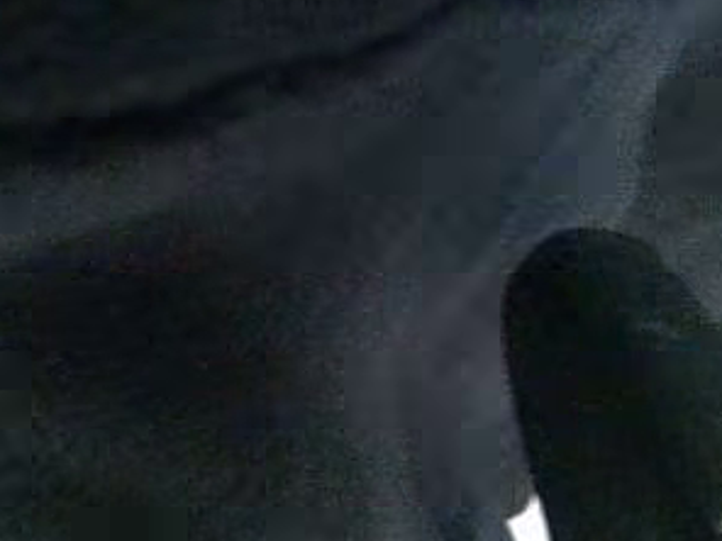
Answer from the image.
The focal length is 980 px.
Query: Work out how far the spot at [591, 376] is from the camera's viewpoint. Measure in cm. No need to be exact. Just the number.
Result: 8
Query: How far does the spot at [567, 486] lie from the point of view of this shot, in cm? No need to be exact. Just the number.
Result: 8
Query: Please determine how far apart the spot at [567, 486] and the spot at [479, 25] are. Measure in cm. No need to be exact. Just the number.
Result: 4
Query: Tell me the distance from the viewpoint to the spot at [474, 37]. Measure in cm. No need to be exact. Just the number.
Result: 7
Query: Camera distance of the spot at [479, 25], in cm? No need to be exact. Just the number.
Result: 7
